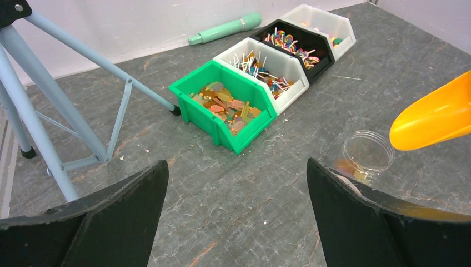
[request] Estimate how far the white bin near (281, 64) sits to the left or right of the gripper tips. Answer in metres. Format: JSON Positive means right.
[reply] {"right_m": 0.099}
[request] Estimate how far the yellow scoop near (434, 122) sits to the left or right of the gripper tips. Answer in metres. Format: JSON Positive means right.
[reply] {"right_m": 0.218}
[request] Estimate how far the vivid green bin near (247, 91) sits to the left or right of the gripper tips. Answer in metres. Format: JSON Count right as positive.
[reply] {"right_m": 0.021}
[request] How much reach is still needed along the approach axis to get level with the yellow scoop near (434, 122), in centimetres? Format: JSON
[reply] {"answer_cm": 9.5}
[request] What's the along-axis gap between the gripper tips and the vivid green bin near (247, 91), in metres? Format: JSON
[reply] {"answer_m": 0.289}
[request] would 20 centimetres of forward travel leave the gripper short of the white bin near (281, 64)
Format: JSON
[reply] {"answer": true}
